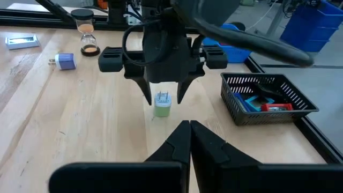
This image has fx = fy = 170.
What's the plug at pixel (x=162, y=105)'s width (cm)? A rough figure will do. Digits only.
3
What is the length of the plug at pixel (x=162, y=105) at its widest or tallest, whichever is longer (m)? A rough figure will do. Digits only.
0.05
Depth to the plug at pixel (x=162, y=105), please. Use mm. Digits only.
303
